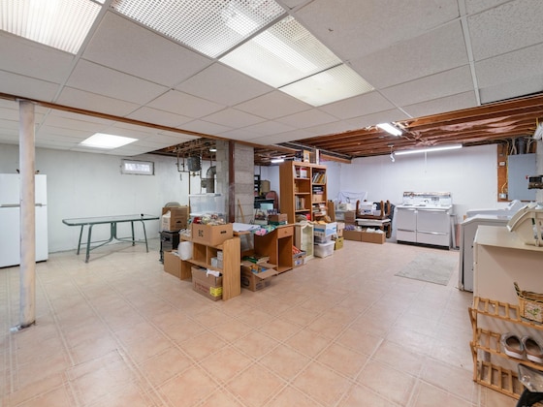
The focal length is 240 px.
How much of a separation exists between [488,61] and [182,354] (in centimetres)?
352

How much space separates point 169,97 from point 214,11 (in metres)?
1.36

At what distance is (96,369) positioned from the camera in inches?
76.5

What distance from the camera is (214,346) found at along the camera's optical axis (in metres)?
2.26

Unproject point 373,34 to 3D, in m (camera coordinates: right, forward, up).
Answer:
(0.66, 1.61, 1.10)

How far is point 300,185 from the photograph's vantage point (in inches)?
222

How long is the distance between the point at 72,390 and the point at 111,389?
0.28m

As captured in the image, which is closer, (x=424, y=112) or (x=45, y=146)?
(x=424, y=112)

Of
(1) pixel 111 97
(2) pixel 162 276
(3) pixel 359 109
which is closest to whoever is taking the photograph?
(1) pixel 111 97

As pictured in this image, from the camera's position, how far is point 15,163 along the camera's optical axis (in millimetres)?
5072

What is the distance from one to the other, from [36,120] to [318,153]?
559 cm

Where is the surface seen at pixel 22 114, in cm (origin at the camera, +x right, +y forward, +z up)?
(-268, 252, 95)

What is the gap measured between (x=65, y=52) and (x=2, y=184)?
4.51 m

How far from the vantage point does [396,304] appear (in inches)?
125

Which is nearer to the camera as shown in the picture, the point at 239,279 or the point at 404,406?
the point at 404,406

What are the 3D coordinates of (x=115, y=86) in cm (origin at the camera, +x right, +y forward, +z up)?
(-149, 226, 111)

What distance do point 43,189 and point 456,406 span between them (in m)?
6.83

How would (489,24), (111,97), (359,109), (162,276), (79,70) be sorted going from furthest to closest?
(162,276) > (359,109) > (111,97) > (79,70) > (489,24)

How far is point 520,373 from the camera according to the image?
1.73 meters

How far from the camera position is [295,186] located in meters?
5.39

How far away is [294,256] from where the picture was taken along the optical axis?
181 inches

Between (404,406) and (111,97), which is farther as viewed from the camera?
(111,97)

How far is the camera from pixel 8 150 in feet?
16.4
